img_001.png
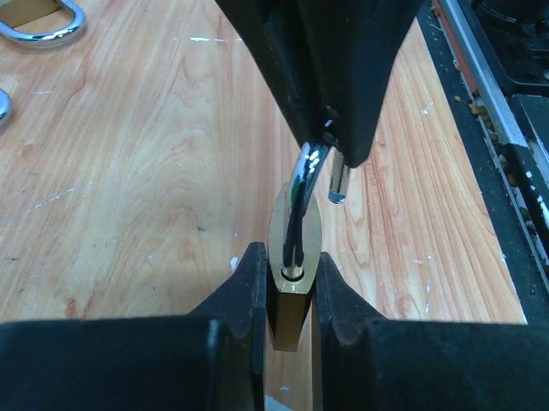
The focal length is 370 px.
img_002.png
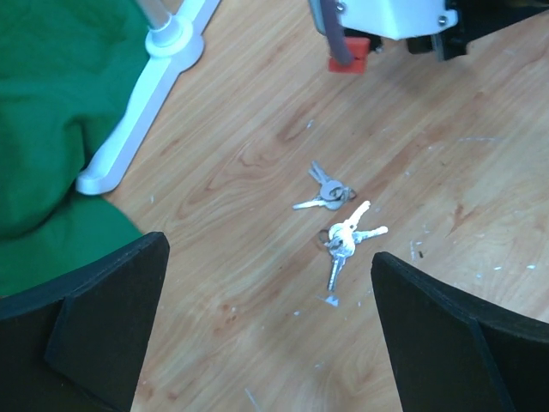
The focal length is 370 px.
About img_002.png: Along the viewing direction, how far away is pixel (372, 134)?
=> Roughly 12.8 inches.
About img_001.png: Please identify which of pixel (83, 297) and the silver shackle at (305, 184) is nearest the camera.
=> The silver shackle at (305, 184) is nearer the lens.
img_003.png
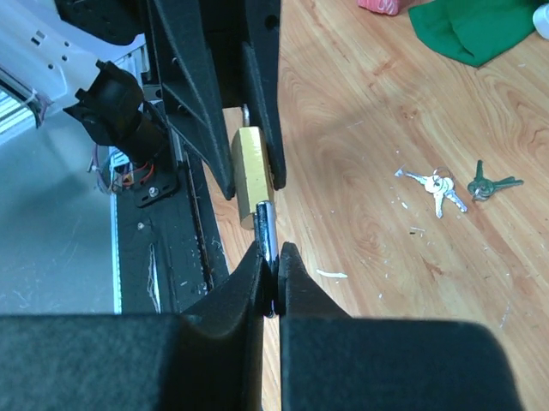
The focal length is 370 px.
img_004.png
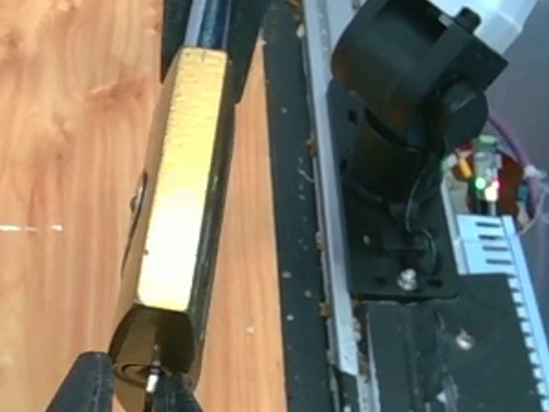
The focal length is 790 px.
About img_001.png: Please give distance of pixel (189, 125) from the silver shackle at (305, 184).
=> My estimate is 6.4 inches.
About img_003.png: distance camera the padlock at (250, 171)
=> It's about 6.5 inches away.
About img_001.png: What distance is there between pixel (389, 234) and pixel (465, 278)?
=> The distance is about 1.6 inches.
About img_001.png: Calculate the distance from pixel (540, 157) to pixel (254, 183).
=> My estimate is 7.1 inches.
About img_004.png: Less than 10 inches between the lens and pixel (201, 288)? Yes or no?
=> Yes
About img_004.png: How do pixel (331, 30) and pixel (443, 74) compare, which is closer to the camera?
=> Pixel (443, 74) is closest.
